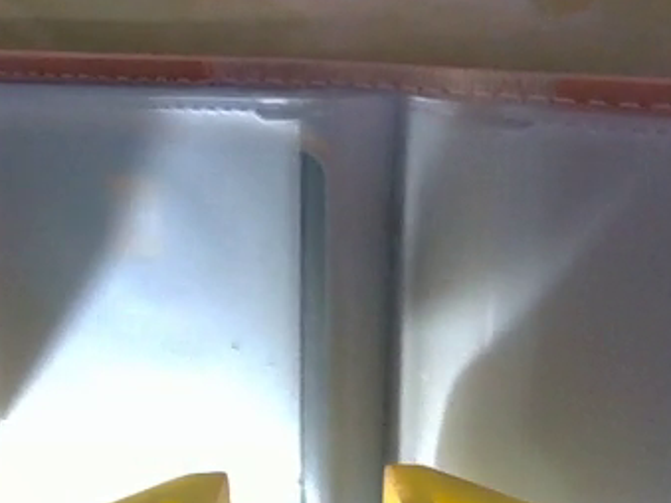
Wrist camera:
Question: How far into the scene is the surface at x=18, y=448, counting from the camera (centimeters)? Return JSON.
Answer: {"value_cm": 12.6}

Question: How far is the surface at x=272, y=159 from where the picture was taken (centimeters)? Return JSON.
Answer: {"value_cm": 9.6}

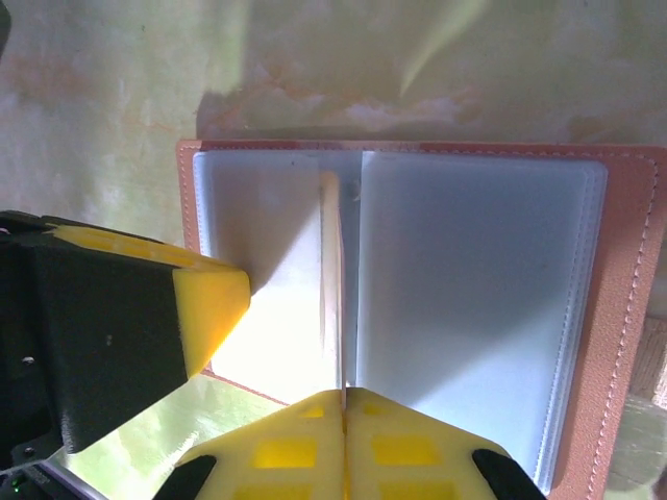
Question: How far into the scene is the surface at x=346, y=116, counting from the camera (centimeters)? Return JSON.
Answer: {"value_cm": 12.9}

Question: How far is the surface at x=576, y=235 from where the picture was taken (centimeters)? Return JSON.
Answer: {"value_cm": 9.5}

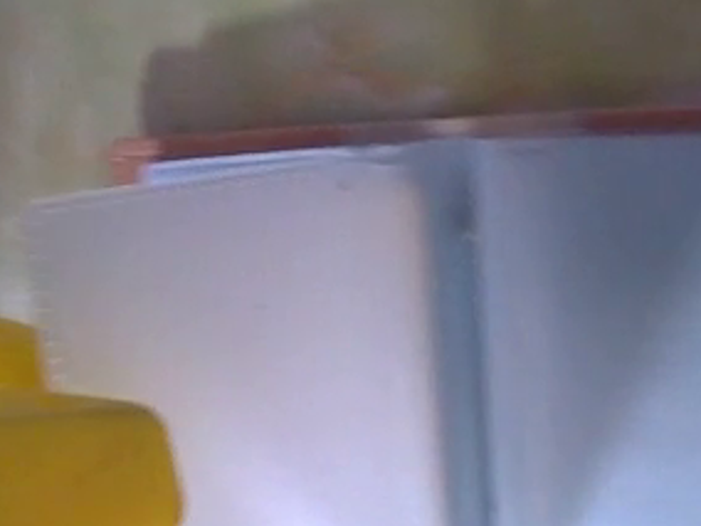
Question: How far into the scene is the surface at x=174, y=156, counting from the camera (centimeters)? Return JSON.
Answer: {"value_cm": 19.1}

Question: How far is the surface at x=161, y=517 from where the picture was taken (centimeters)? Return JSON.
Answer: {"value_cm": 10.6}

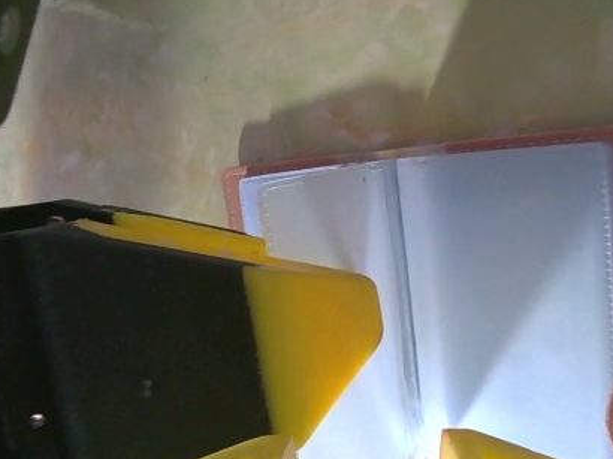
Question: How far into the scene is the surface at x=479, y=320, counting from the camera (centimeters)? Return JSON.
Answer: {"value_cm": 15.5}

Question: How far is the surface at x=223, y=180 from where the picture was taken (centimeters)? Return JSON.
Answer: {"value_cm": 24.1}

